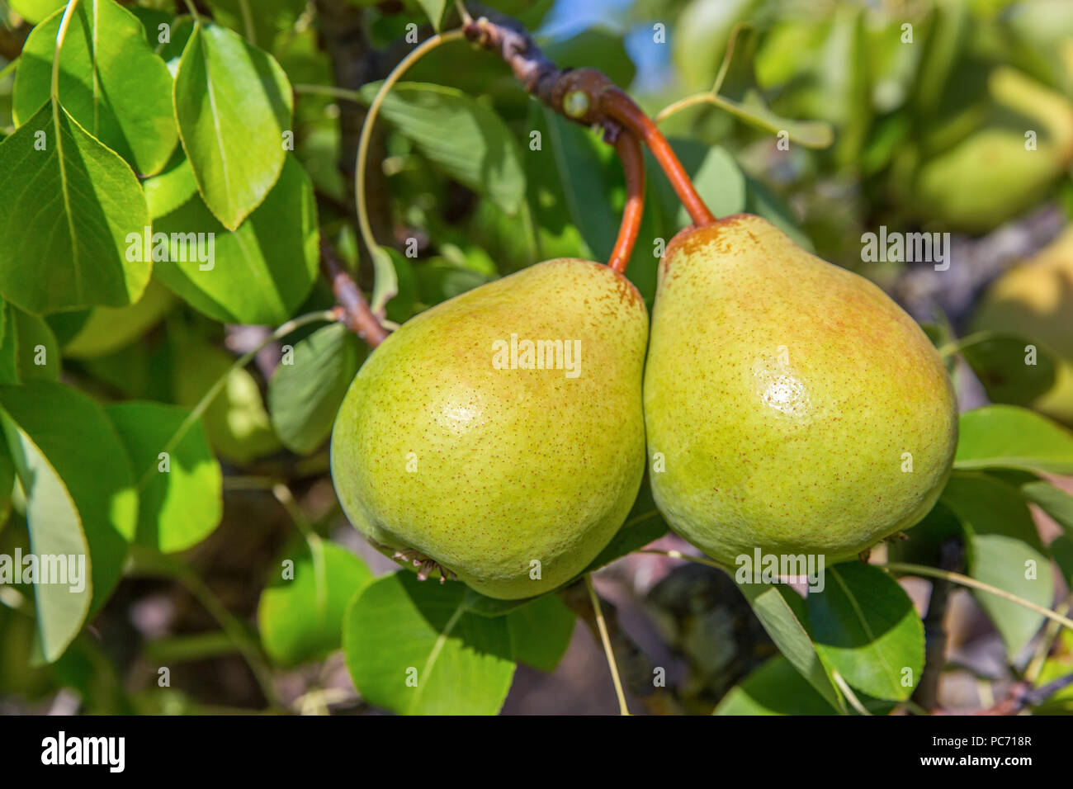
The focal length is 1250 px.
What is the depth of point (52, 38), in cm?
28.8
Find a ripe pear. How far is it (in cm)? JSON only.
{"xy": [789, 400], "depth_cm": 26.6}
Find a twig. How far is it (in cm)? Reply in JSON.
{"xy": [583, 98], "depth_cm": 31.6}
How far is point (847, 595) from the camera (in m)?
0.312
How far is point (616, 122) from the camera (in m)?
0.319
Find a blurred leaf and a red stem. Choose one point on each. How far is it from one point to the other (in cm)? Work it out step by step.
Blurred leaf: pixel (231, 120), depth ≈ 30.0 cm
Red stem: pixel (631, 199), depth ≈ 31.2 cm
Gap across the image ≈ 9.9 cm
Depth gap = 31.2 − 30.0 = 1.2 cm
Total distance = √(gap across the image² + depth gap²) = √(9.9² + 1.2²) = 10.0 cm
